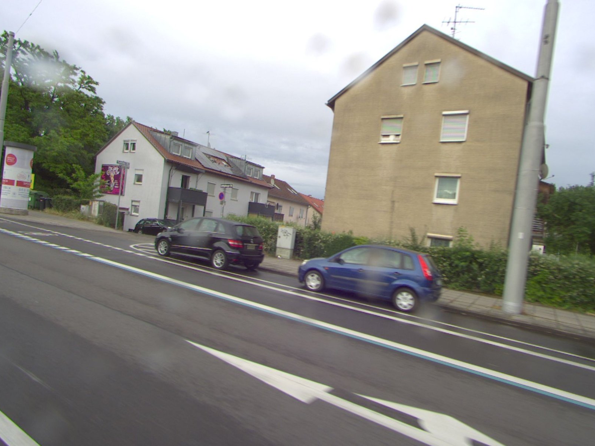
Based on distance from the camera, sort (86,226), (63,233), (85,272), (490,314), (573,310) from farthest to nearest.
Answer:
(86,226) → (63,233) → (573,310) → (490,314) → (85,272)

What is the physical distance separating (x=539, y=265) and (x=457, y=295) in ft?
9.26

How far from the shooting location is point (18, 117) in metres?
34.1

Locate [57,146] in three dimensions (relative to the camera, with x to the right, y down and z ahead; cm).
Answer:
(-2094, -638, 3282)

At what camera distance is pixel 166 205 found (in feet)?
105

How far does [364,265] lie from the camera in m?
9.23

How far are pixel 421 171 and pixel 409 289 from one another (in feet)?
31.7

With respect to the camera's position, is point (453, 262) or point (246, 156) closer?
point (453, 262)

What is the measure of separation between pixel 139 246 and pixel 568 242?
16.8 meters

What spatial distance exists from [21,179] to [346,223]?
19945 millimetres

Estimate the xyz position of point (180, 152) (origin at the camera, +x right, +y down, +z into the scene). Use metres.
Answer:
(-10.69, -6.22, 34.14)

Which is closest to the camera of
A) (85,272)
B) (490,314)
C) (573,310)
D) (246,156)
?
(85,272)

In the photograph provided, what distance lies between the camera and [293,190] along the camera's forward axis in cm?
5923

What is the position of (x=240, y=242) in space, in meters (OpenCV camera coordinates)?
(-1.82, 0.60, 11.82)

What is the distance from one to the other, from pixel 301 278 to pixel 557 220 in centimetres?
1028

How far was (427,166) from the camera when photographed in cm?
1696

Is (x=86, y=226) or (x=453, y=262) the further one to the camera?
(x=86, y=226)

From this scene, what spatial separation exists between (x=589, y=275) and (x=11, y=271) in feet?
49.8

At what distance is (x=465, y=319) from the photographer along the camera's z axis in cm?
888

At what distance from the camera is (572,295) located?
1121 centimetres

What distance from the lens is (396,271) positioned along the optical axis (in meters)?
8.75

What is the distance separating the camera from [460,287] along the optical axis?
13.1 metres
